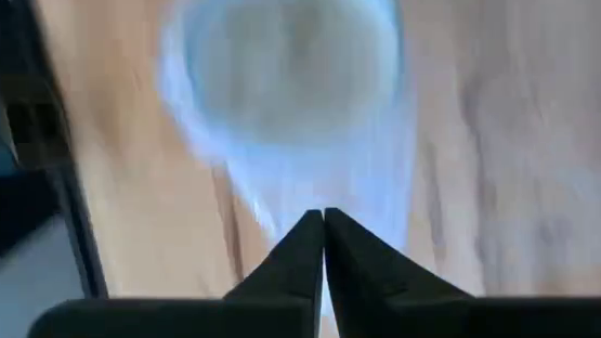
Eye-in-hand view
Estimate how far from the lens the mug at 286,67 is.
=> Depth: 22.9 centimeters.
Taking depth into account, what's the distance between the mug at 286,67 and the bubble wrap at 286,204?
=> Roughly 9.2 centimeters in a straight line.
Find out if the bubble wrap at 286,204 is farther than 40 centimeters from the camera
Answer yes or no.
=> No.
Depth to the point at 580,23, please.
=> About 22.1 centimeters.
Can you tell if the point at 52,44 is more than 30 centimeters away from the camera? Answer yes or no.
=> No.
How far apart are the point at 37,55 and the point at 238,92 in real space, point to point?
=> About 13.5 centimeters, straight-line.
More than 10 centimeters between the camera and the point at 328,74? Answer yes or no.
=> Yes.
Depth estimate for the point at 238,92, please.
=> Somewhere near 23.3 centimeters.
